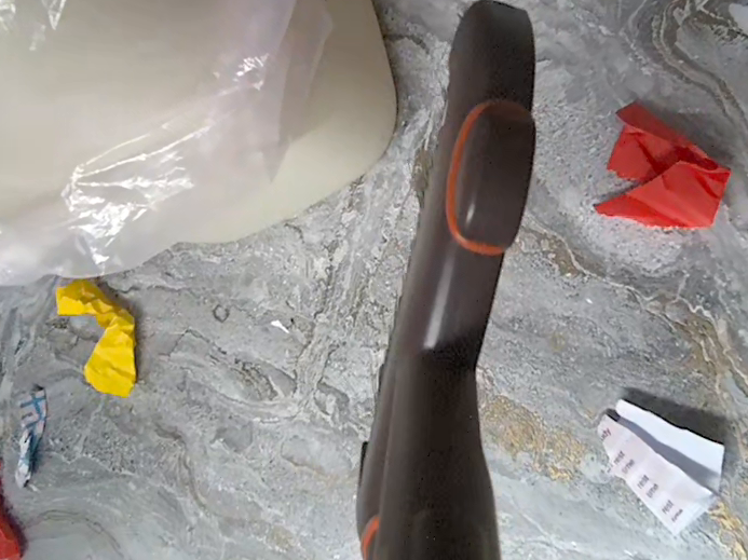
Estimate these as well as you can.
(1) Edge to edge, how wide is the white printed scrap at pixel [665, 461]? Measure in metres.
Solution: About 0.041 m
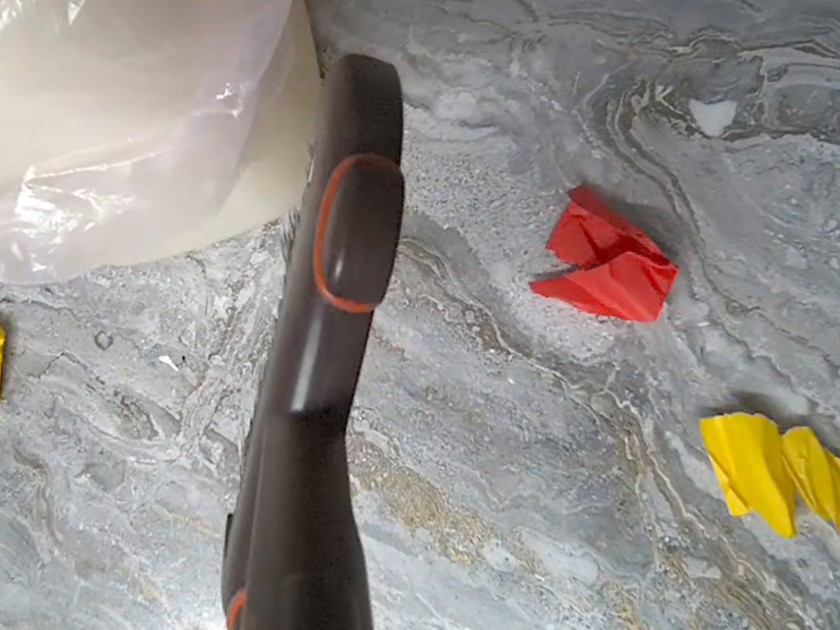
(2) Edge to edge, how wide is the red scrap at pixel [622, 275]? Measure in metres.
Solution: About 0.061 m
